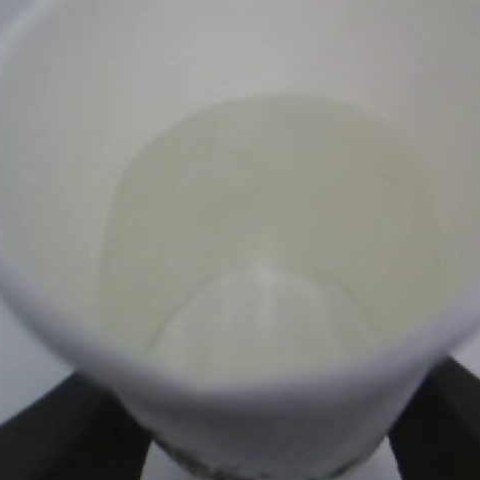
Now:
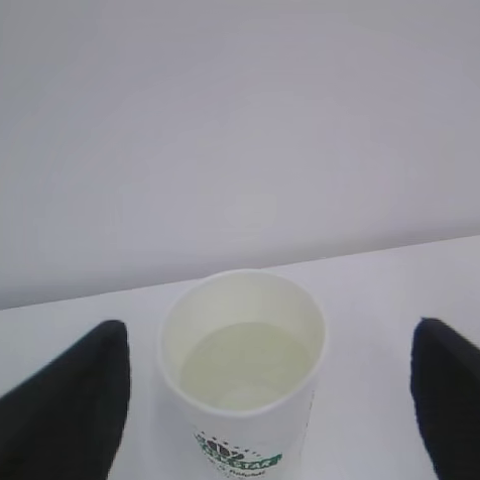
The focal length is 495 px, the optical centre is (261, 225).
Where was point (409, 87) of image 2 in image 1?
out of view
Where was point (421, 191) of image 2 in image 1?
out of view
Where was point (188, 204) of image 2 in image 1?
out of view
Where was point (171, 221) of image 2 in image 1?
out of view
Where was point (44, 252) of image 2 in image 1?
out of view
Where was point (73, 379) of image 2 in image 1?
on the gripper
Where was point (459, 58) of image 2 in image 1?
out of view
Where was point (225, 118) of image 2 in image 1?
out of view
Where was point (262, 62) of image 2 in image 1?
out of view
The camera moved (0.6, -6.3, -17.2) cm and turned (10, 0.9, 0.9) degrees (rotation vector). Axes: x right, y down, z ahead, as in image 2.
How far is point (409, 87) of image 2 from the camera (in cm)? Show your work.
Match in image 1: out of view, so can't triangulate
Estimated depth ≈ 36.7 cm
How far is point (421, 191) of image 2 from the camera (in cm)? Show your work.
Match in image 1: out of view, so can't triangulate
Estimated depth ≈ 45.1 cm
